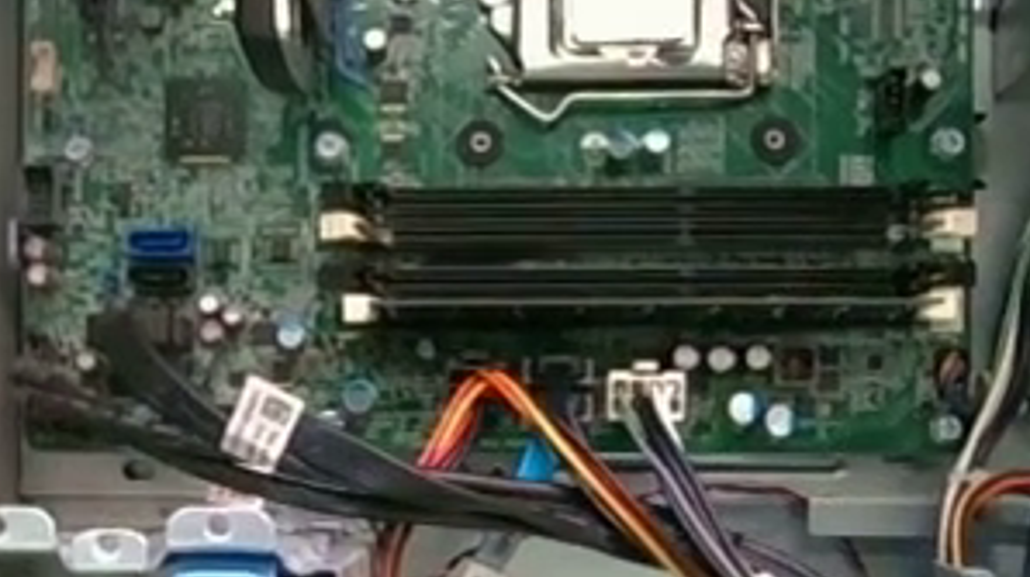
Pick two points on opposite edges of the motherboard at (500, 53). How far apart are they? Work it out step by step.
Physical size ≈ 24.2 cm
Edges: (29, 53), (972, 53)
Size in the image = 972 − 29 = 943 px
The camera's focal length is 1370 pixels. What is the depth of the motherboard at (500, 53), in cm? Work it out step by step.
Depth = focal length × physical size ÷ size in the image = 1370 × 24.2 ÷ 943 = 35.2 cm
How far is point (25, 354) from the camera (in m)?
0.354
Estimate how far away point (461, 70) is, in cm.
35.2
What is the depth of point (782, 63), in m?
0.347
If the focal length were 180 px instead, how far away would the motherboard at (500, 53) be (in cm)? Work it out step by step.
Depth = focal length × physical size ÷ size in the image = 180 × 24.2 ÷ 943 = 4.6 cm
